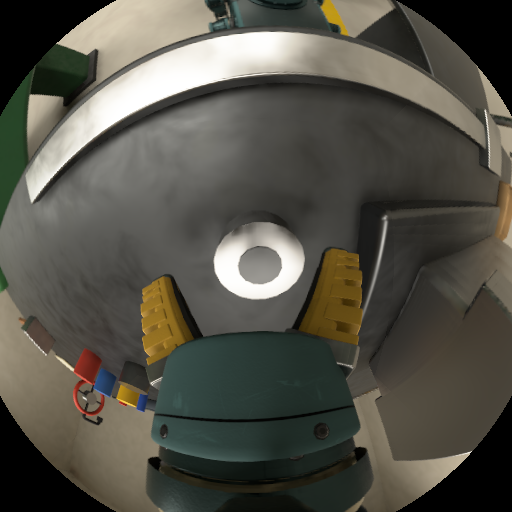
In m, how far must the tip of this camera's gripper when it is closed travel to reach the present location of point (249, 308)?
0.095

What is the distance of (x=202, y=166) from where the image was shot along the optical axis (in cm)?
12.2

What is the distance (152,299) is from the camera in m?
0.087

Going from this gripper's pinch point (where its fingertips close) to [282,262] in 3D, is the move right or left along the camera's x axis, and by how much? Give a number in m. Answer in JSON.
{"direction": "right", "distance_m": 0.025}

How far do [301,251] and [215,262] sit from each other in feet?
0.214

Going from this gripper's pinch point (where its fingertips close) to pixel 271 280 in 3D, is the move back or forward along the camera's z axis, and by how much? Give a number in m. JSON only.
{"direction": "forward", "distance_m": 0.022}

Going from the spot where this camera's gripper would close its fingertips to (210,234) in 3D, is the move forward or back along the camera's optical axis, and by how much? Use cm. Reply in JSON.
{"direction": "forward", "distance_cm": 3.5}

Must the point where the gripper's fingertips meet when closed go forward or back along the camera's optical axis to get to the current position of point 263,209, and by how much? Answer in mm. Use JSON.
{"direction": "forward", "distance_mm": 27}

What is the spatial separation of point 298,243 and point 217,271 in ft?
0.213

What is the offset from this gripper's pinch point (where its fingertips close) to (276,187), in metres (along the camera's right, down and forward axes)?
(0.022, -0.074, 0.018)

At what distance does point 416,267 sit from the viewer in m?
0.139

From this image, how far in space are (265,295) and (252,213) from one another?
2.74 inches

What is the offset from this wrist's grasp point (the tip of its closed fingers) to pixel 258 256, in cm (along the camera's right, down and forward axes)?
(0.7, -1.8, 1.0)

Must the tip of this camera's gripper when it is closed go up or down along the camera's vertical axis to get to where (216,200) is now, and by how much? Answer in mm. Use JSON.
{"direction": "up", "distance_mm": 64}

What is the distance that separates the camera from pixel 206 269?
6.71 inches

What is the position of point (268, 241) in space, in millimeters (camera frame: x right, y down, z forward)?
(9, -10, 124)

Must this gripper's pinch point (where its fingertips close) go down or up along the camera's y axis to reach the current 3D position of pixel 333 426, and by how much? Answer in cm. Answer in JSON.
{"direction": "down", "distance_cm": 1.9}

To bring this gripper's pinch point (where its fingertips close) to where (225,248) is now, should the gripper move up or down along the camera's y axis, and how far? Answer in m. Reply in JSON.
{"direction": "up", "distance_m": 0.023}

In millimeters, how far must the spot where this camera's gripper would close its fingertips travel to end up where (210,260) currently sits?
64

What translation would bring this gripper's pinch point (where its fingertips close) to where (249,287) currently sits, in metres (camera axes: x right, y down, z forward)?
(0.000, 0.008, 0.027)
